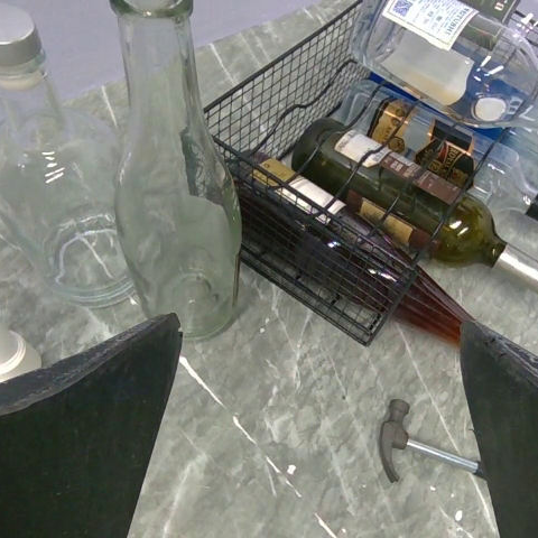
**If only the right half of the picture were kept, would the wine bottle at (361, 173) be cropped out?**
no

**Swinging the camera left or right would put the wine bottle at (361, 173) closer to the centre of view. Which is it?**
right

